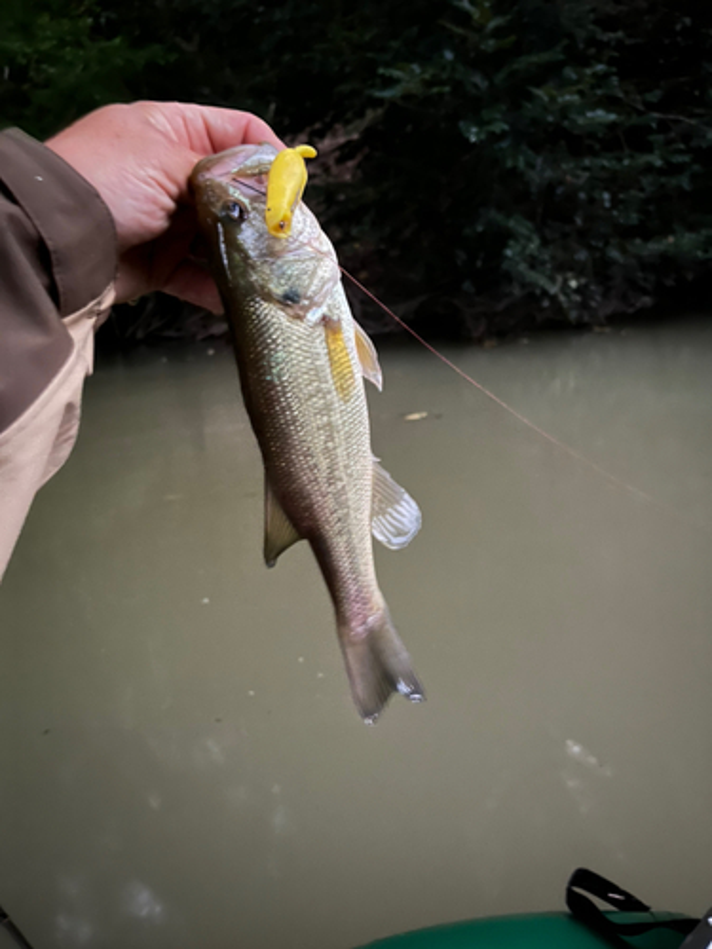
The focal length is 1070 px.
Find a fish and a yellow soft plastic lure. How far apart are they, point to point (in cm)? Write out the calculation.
Fish: at (310, 412), depth ≈ 55.3 cm
Yellow soft plastic lure: at (285, 188), depth ≈ 52.7 cm
Offset in the image plane ≈ 11.0 cm
Depth offset = 55.3 - 52.7 = 2.6 cm
Distance = √(offset in the image plane² + depth offset²) = √(11.0² + 2.6²) = 11.3 cm
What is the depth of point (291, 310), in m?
0.55
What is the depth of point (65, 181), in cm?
55.0
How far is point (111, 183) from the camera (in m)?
0.59
